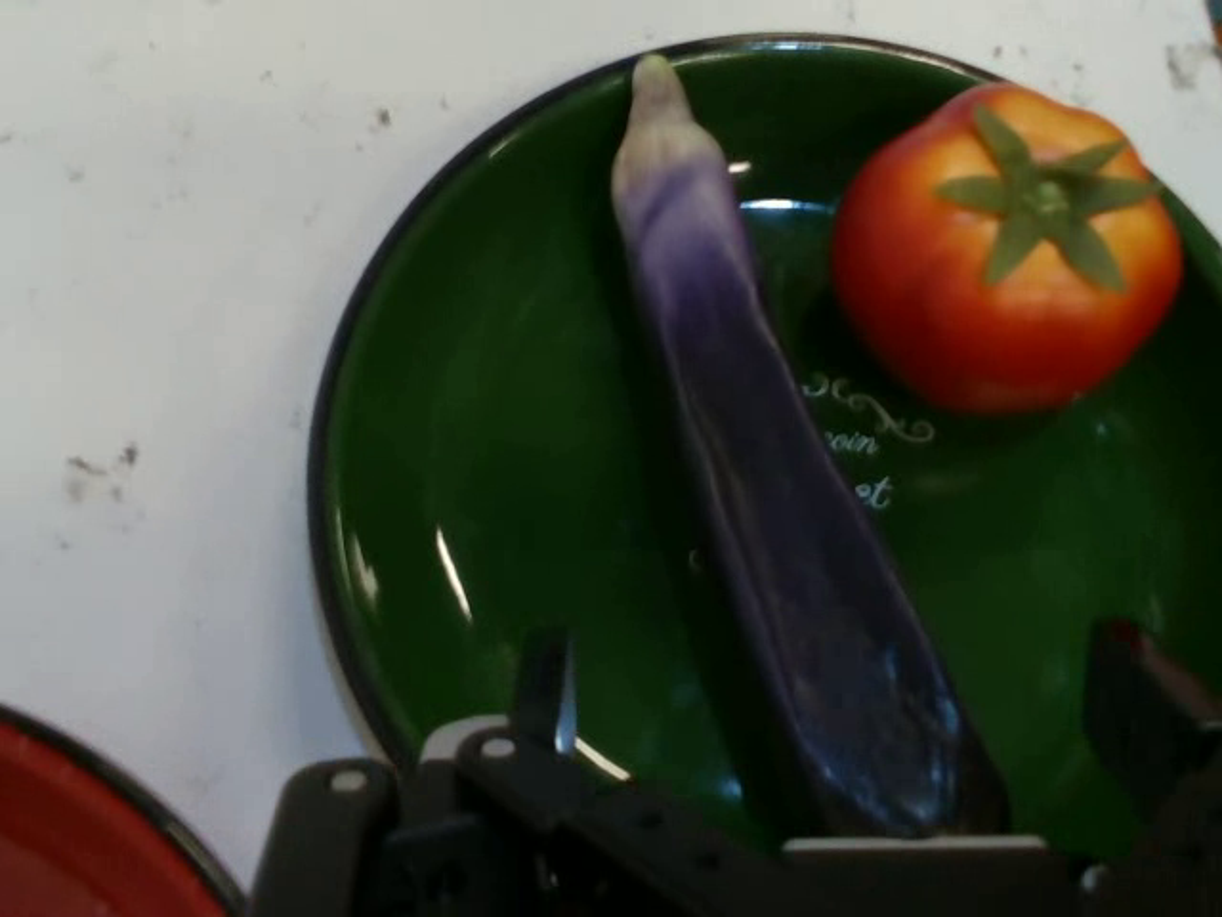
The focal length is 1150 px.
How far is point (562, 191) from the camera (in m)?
0.29
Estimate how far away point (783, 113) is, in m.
0.30
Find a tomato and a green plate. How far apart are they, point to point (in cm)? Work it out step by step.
Tomato: at (1007, 262), depth ~ 24.5 cm
Green plate: at (499, 491), depth ~ 28.0 cm
Offset in the image plane ~ 12.1 cm
Depth offset = 28.0 - 24.5 = 3.5 cm
Straight-line distance = sqrt(offset in the image plane**2 + depth offset**2) = sqrt(12.1**2 + 3.5**2) = 12.6 cm
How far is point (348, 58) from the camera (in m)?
0.33
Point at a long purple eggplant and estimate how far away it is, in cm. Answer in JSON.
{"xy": [884, 744], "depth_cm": 23.0}
